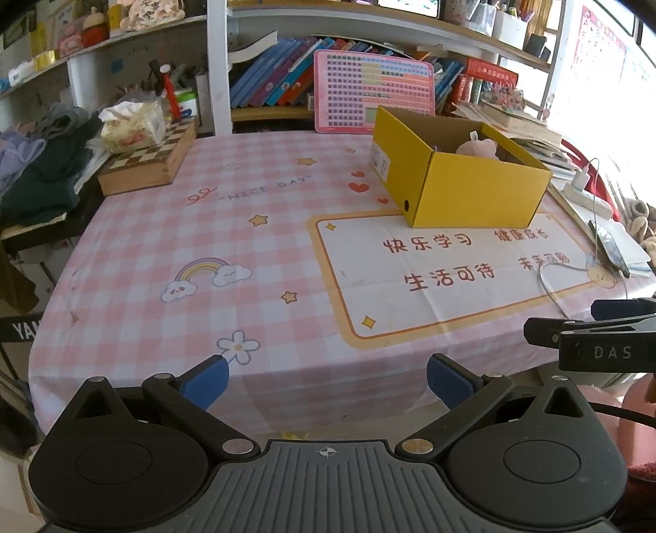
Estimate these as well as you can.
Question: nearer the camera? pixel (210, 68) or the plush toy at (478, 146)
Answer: the plush toy at (478, 146)

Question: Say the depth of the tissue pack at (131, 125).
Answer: around 42.1 cm

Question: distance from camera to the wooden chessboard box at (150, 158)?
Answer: around 43.6 cm

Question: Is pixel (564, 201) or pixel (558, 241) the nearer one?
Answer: pixel (558, 241)

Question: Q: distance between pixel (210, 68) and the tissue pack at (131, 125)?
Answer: around 21.9 cm

